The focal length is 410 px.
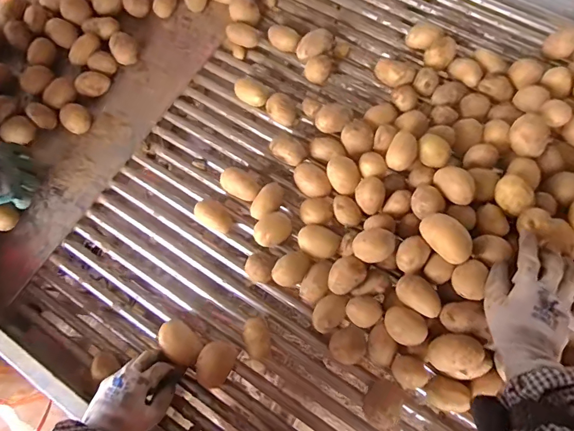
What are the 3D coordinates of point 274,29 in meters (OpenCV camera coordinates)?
(-0.023, -0.342, 0.750)

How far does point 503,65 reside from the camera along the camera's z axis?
0.68 meters

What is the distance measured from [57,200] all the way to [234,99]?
14.16 inches

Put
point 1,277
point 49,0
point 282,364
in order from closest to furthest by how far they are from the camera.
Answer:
point 282,364
point 1,277
point 49,0

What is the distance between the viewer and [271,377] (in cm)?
134.5

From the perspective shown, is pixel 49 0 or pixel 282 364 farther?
pixel 49 0

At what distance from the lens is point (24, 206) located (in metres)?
0.68

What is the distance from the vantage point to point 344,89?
731 millimetres

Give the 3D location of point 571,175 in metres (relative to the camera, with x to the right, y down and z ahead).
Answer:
(0.415, -0.059, 0.593)

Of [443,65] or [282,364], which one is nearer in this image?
[282,364]

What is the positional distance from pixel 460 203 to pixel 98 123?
63.3 cm

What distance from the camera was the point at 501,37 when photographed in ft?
2.41

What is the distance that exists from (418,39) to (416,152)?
0.743 ft

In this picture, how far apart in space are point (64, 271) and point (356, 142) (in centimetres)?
53.1

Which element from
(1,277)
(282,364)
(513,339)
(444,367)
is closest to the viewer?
(513,339)

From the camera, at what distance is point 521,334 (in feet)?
1.48

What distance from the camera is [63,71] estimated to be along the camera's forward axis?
2.539 ft

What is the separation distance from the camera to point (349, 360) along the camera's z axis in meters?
0.57

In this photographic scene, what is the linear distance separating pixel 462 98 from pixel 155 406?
660 millimetres

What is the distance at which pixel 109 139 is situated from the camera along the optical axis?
73.9 centimetres

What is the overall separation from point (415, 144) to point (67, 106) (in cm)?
60.7

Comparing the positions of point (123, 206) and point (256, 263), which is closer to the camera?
point (256, 263)

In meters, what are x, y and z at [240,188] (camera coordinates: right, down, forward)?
(-0.074, -0.043, 0.655)
